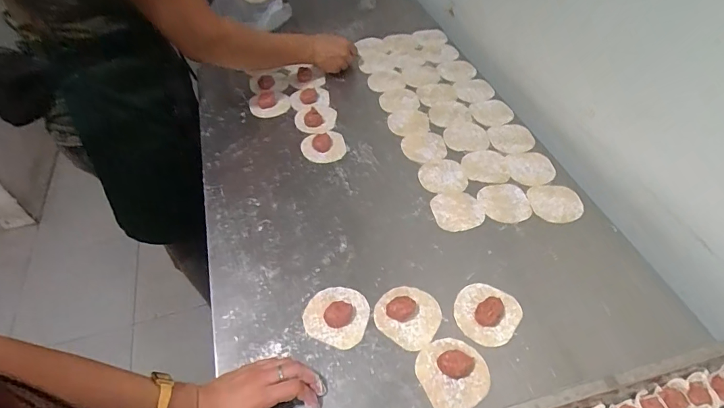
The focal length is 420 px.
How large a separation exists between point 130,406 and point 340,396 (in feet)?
0.721

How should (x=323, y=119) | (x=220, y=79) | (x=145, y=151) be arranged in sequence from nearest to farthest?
(x=323, y=119), (x=145, y=151), (x=220, y=79)

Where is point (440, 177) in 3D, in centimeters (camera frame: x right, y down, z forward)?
(13.2, -4.4, 71.5)

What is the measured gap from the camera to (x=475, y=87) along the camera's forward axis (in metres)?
0.850

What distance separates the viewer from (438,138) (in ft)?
2.538

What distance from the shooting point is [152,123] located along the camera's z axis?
86.1 centimetres

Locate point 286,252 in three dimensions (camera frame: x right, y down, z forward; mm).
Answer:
(-113, 74, 634)

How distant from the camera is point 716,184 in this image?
0.563m

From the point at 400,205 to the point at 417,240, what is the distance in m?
0.074

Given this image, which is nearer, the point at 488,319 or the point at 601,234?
the point at 488,319

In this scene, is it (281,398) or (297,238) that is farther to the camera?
(297,238)

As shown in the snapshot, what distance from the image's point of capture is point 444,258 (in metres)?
0.609

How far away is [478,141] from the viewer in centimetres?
76.2

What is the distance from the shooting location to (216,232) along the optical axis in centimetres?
67.0

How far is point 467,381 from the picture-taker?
1.648ft

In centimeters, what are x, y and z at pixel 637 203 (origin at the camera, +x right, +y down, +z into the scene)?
(40.6, 0.0, 62.1)

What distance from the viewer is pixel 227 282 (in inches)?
23.83

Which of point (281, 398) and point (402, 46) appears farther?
point (402, 46)

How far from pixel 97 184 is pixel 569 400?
1.797m

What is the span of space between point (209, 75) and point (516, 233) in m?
0.804

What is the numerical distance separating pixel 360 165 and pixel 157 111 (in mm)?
428

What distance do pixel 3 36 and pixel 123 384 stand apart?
688mm

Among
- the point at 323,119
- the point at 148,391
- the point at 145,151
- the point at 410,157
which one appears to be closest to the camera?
the point at 148,391
